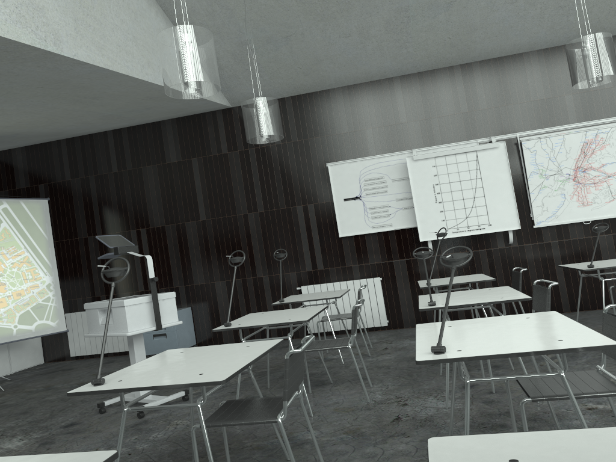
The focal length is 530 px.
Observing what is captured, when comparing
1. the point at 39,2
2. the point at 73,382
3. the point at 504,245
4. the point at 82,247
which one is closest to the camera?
the point at 39,2

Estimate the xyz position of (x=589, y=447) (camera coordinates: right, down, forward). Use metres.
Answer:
(0.55, 0.42, 1.04)

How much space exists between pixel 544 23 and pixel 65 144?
262 inches

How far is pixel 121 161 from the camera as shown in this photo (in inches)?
303

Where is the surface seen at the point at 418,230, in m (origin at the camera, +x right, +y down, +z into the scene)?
(1.37, -0.01, 6.60)

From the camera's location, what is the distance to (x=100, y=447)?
358 centimetres

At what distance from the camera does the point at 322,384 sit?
4.49 m

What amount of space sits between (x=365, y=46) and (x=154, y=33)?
8.12 ft

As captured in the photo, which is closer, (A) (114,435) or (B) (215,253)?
(A) (114,435)

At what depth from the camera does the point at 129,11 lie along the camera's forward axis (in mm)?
4878

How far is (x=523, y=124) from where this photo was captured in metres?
6.63

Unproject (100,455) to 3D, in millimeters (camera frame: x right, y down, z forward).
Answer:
(-533, 576, 1371)

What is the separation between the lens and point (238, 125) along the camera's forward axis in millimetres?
7378

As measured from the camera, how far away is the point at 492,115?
22.0 ft

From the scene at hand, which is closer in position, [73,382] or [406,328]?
[73,382]

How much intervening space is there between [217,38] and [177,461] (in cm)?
463

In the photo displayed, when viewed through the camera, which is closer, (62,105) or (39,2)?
(39,2)

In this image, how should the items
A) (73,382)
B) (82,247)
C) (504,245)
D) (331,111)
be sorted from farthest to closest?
(82,247)
(331,111)
(504,245)
(73,382)

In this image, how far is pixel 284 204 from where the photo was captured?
7191 mm

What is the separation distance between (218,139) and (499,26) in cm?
384

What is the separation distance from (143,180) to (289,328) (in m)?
2.95

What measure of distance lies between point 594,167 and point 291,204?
3.74 m

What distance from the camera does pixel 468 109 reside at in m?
6.78
